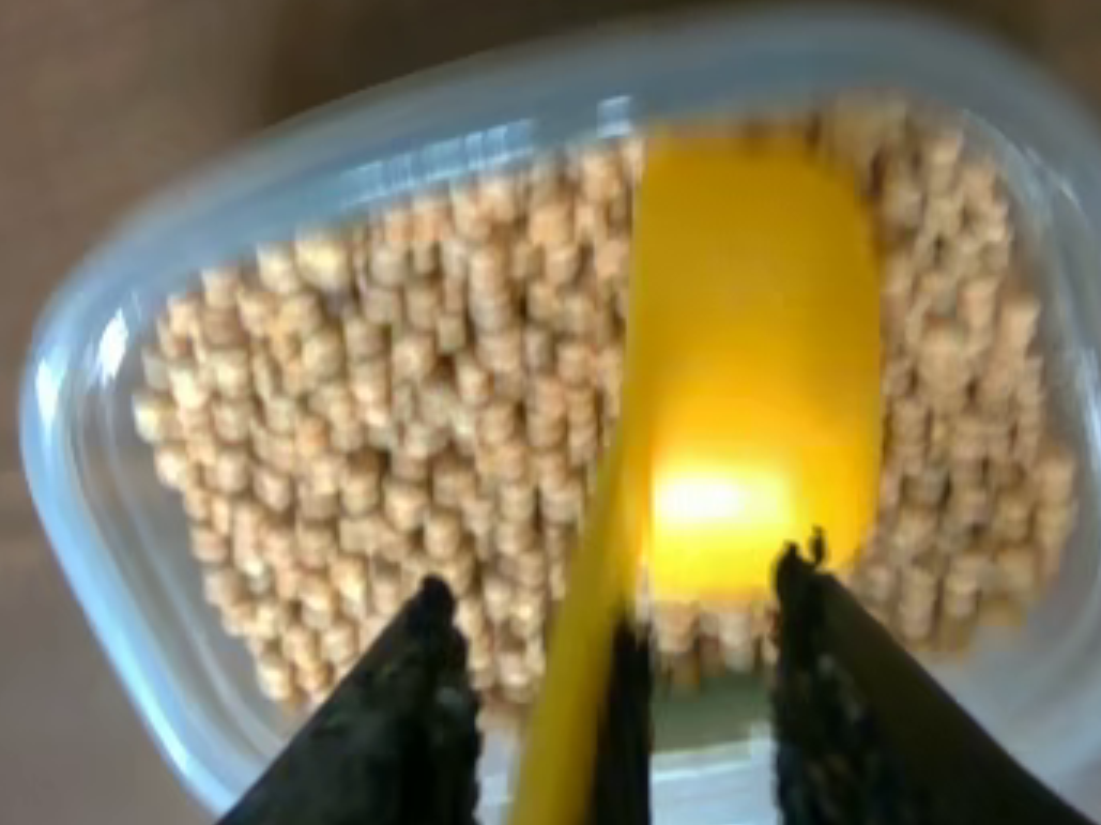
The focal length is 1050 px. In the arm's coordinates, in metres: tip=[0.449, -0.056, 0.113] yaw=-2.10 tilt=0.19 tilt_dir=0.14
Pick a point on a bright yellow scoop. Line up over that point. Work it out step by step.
Bright yellow scoop: at (743, 463)
Spot straight below the gripper: (664, 306)
Offset right in the image ≈ 0.014 m
Offset up in the image ≈ 0.005 m (as if seen from straight overhead; perspective puts the point's pixel below the landing spot)
Image right, in the arm's axes = (cos(yaw), sin(yaw)) = (cos(-2.10), sin(-2.10)) = (-0.505, -0.863)
Image up, in the arm's axes = (-sin(yaw), cos(yaw)) = (0.863, -0.505)
Move = offset right × image right + offset up × image up = 0.014 × (-0.505, -0.863) + 0.005 × (0.863, -0.505) = (-0.003, -0.015) m
New position = tip + move = (0.449, -0.056) + (-0.003, -0.015) = (0.446, -0.071) m
Distance to move = √((-0.003)² + (-0.015)²) = 0.015 m
Lined up before moving (within 0.02 m)? 0.015 < 0.02, so yes
